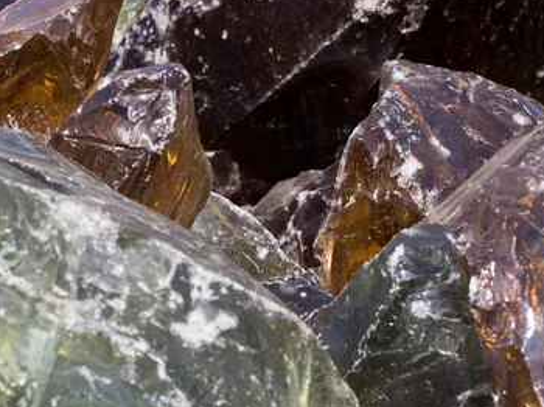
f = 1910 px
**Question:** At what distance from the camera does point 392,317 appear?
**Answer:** approximately 1.389 meters

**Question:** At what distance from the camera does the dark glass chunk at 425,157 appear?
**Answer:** approximately 1.654 meters

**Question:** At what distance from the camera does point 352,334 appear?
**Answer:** approximately 1.411 meters

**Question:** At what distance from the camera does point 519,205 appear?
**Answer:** approximately 1.378 meters

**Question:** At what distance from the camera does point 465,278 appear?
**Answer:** approximately 1.376 meters

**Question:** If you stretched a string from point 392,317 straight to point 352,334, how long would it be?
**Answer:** approximately 0.037 meters

